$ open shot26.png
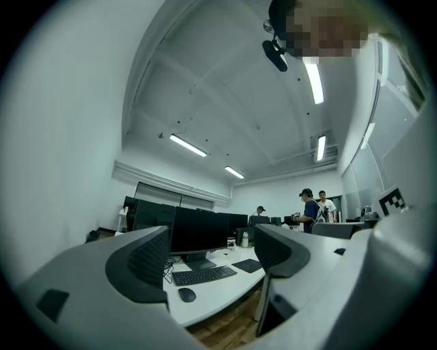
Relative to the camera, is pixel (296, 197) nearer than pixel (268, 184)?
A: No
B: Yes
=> B
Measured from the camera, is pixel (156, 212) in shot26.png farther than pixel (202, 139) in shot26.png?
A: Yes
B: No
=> B
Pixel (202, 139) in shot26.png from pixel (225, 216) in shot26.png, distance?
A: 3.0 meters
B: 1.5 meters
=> A
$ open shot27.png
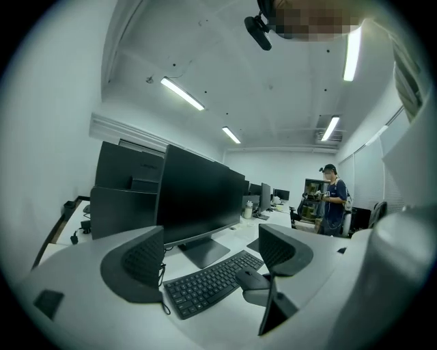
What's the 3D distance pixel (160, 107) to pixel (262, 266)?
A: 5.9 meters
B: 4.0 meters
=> B
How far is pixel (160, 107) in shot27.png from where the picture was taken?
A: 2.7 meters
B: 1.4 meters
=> A
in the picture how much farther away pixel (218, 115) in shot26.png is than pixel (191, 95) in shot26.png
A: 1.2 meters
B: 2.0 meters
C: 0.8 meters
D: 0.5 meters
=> D
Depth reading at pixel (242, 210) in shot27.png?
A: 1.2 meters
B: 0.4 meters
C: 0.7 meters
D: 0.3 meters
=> A
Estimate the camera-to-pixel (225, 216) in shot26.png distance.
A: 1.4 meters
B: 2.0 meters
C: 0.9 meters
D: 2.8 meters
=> C
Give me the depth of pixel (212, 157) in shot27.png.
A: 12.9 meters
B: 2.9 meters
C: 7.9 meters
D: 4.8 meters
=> D
